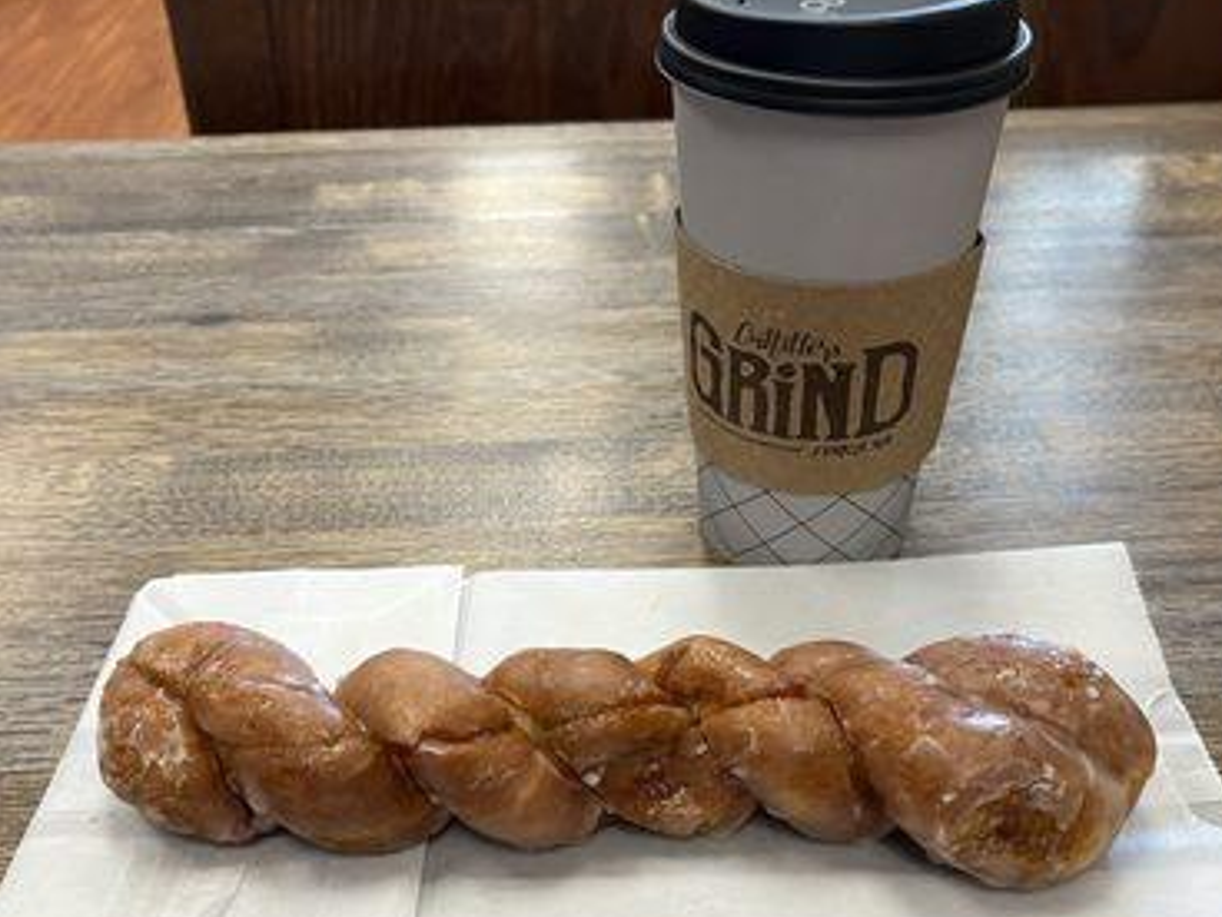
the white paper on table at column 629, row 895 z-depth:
42.1 cm
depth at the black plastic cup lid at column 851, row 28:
41.4 cm
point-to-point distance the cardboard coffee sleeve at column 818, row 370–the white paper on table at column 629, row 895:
14.6 cm
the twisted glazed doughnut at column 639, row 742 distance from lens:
42.5 cm
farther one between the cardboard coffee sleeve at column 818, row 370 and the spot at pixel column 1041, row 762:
the cardboard coffee sleeve at column 818, row 370
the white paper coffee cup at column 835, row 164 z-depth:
43.9 cm
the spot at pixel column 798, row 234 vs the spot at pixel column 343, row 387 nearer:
the spot at pixel column 798, row 234
